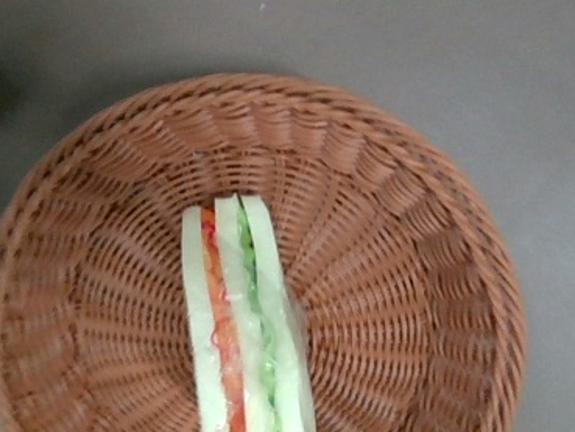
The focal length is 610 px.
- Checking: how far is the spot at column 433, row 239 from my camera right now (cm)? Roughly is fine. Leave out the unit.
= 33
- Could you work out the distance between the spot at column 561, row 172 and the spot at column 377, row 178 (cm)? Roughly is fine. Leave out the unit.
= 11
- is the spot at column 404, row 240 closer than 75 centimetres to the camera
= Yes
